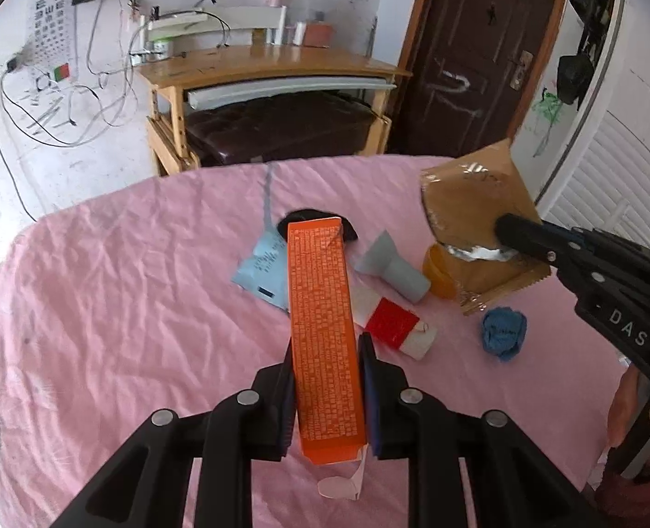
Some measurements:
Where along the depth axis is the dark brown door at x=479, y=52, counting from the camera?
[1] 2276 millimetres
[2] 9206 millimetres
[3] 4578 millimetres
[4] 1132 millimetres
[4] 1132 millimetres
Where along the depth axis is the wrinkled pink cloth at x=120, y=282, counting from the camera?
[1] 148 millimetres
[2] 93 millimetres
[1] 148 millimetres
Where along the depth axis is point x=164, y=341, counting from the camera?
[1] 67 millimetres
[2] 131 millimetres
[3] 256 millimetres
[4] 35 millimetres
[2] 131 millimetres
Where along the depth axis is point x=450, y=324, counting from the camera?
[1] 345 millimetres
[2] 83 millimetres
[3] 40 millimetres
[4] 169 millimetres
[4] 169 millimetres
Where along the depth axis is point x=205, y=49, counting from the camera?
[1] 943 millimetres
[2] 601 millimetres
[1] 943 millimetres
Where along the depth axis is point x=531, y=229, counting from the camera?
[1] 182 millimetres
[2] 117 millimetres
[2] 117 millimetres
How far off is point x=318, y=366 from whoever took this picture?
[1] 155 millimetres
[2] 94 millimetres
[2] 94 millimetres
